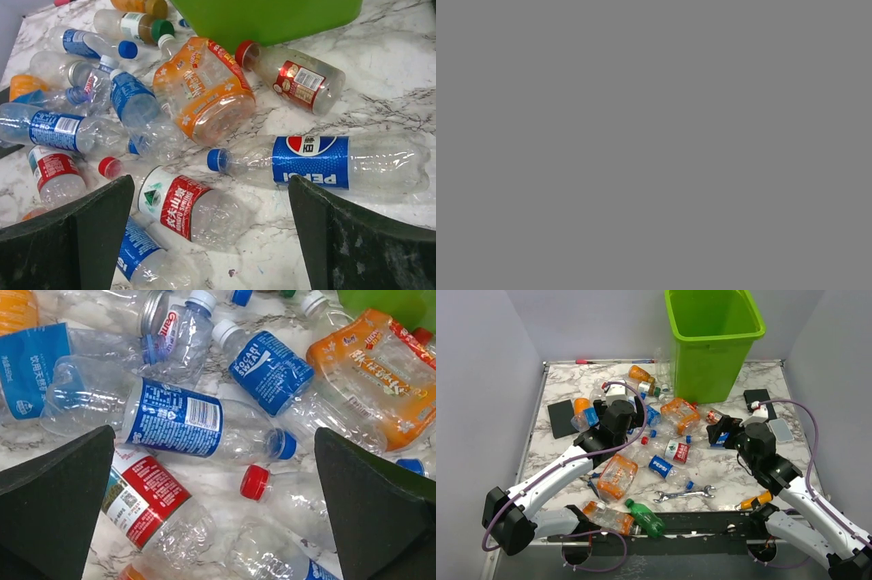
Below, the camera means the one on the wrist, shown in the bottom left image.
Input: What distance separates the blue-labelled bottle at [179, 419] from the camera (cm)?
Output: Maybe 28 cm.
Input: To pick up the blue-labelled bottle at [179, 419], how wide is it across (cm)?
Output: My estimate is 5 cm.
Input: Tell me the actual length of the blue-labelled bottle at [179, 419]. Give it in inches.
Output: I'd put the blue-labelled bottle at [179, 419] at 9 in.
